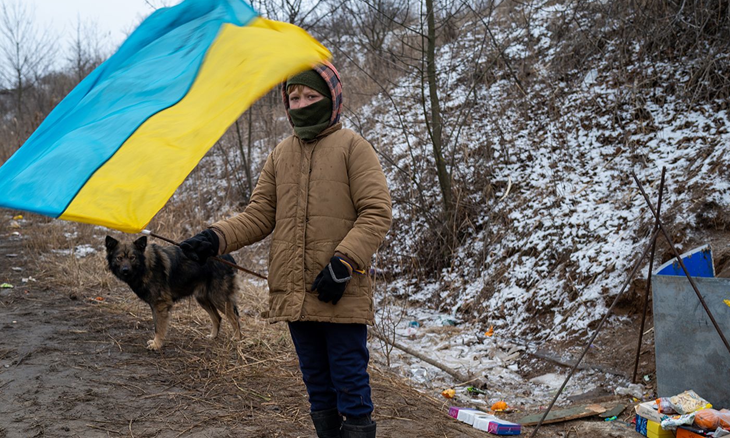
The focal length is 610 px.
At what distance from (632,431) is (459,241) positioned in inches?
181

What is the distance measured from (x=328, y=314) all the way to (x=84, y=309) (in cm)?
505

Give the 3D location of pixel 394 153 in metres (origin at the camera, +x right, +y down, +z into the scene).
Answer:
(0.54, -1.21, 11.36)

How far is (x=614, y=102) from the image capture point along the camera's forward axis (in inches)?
356

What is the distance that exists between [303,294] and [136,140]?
3.63 feet

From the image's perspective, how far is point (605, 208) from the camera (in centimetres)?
742

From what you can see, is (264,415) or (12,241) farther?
(12,241)

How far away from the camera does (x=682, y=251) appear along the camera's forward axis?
19.8ft

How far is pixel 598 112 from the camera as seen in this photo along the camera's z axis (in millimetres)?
9135

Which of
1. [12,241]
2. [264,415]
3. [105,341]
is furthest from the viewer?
[12,241]

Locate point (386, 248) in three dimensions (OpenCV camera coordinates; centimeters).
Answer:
(34, 46, 960)

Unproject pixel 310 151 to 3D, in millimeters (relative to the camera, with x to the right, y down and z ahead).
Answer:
(-286, -352, 3201)

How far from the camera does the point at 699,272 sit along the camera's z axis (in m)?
5.03

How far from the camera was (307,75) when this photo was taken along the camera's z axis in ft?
10.1

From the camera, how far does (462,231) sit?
350 inches

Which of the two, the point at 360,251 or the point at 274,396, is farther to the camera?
the point at 274,396

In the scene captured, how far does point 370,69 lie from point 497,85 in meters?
4.70

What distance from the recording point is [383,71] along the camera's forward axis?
14311mm

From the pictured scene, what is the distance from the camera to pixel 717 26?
28.3ft

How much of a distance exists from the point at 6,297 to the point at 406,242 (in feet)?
17.9

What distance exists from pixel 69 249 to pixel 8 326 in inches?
180

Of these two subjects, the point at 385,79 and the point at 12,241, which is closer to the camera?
the point at 12,241

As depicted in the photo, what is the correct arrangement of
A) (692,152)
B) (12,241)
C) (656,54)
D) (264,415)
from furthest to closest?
(12,241), (656,54), (692,152), (264,415)
